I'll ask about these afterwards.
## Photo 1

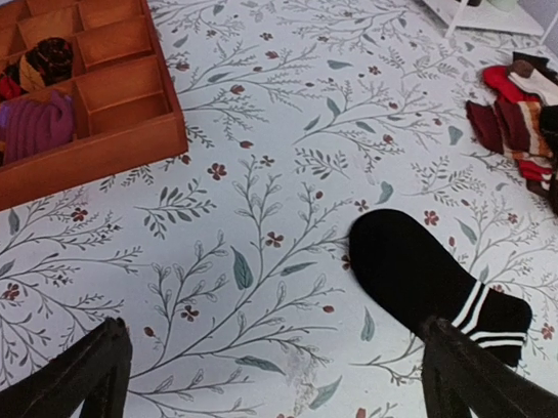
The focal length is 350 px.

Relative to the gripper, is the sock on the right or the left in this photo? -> right
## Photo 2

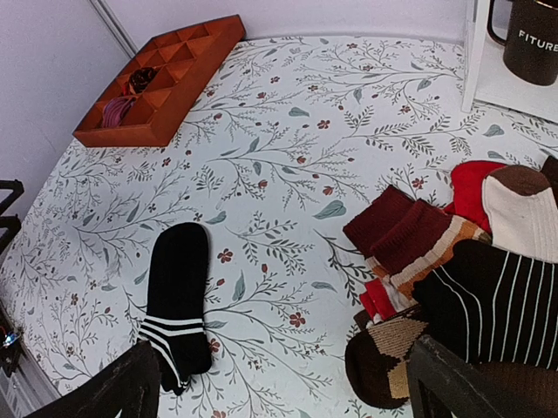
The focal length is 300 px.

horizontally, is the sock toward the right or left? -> right
